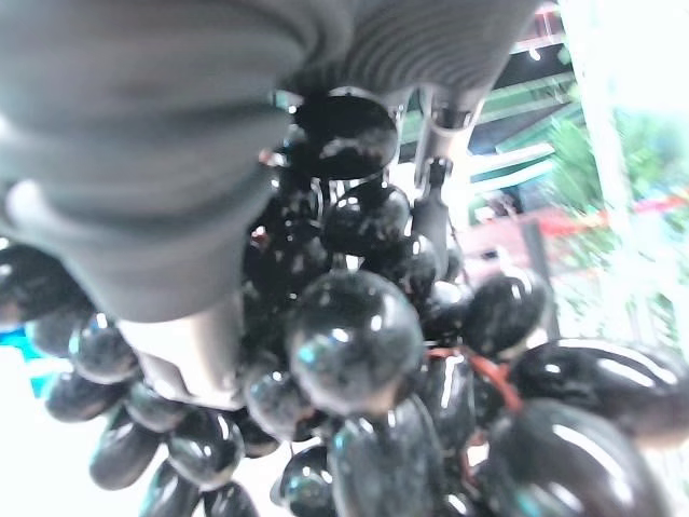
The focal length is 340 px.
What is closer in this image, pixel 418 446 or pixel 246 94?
pixel 246 94

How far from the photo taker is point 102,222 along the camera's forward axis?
8.0 cm

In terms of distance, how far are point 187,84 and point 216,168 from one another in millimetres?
20

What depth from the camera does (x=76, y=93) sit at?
8.6 centimetres

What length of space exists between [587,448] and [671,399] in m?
0.050

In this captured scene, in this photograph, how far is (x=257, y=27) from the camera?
71 mm

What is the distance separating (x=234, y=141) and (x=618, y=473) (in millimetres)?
152

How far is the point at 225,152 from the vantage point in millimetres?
83

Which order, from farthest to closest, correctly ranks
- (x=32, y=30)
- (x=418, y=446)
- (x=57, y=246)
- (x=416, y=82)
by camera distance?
(x=416, y=82) → (x=418, y=446) → (x=57, y=246) → (x=32, y=30)

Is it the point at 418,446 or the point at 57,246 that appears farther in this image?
the point at 418,446

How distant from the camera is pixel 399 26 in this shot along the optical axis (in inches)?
5.21

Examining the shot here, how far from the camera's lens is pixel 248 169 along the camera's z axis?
3.70 inches

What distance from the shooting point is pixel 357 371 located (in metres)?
0.110

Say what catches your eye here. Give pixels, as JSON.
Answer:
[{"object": "black grapes", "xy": [367, 344]}]

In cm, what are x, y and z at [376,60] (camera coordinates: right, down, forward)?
(1.4, -8.5, 15.3)

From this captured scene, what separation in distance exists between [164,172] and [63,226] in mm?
29

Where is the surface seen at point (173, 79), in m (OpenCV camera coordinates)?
(-0.033, -0.034, 0.066)

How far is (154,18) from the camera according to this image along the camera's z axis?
5.7 centimetres
